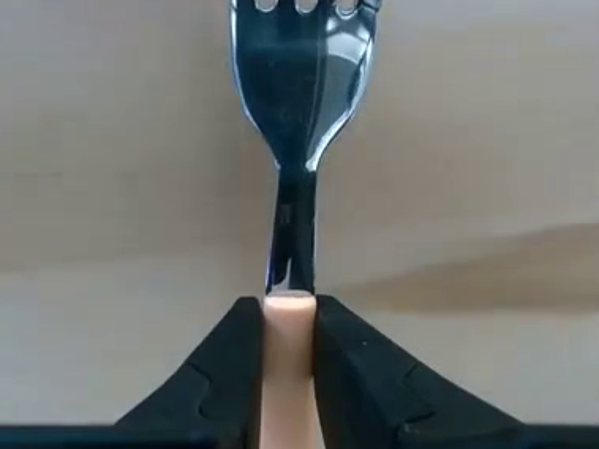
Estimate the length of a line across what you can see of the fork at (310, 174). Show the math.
True size ≈ 5.0 cm
Opposite edges: (310, 8), (310, 291)
Apparent size = 291 - 8 = 283 px
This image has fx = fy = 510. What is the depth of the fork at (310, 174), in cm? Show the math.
Depth = focal length × true size / apparent size = 510 × 5.0 / 283 = 9.0 cm
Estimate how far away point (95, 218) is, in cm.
11.4
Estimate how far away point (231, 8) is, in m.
0.088
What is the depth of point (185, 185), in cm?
11.2
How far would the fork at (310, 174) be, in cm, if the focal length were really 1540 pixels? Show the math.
Depth = focal length × true size / apparent size = 1540 × 5.0 / 283 = 27.2 cm
